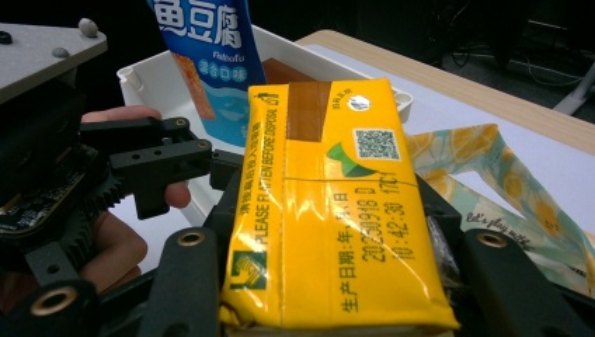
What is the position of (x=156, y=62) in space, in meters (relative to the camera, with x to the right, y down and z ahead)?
(-0.180, -0.138, 0.391)

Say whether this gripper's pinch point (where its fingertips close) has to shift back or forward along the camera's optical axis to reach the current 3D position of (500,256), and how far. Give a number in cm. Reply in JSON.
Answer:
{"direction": "back", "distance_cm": 4.5}

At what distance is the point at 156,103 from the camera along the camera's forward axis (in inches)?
16.24

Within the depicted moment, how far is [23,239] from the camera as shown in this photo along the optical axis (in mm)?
104

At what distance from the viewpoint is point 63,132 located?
0.110 metres

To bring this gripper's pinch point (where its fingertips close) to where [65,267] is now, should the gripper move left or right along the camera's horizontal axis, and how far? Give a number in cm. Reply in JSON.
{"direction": "left", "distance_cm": 8.8}

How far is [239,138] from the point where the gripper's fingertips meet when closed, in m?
0.267

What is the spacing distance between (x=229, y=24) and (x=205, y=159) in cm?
16.7

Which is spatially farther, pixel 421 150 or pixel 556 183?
pixel 556 183

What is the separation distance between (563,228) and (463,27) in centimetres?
197.6

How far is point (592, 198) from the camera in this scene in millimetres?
289

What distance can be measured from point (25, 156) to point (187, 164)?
7.1 centimetres

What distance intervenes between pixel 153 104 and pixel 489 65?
5.813 feet

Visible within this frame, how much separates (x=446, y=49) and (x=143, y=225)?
1.825 meters

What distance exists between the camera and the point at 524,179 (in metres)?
0.171

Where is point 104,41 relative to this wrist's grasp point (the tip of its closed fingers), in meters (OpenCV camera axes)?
(-0.078, -0.054, -0.004)

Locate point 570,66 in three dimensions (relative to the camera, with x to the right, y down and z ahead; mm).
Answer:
(1396, -522, 1540)

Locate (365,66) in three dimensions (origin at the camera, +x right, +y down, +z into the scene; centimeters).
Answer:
(11.5, -17.0, 50.4)

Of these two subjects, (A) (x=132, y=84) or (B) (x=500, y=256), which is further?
(A) (x=132, y=84)

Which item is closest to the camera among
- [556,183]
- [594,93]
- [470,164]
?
[470,164]

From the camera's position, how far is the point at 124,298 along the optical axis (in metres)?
0.064

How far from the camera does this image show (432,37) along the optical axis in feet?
5.193

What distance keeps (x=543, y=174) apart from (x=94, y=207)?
388mm

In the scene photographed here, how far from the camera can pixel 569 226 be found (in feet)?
0.476

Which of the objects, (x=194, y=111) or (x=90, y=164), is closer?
(x=90, y=164)

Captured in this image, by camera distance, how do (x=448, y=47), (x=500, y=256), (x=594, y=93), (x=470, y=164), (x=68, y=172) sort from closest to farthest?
(x=500, y=256)
(x=68, y=172)
(x=470, y=164)
(x=594, y=93)
(x=448, y=47)

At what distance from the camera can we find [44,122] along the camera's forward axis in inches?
3.81
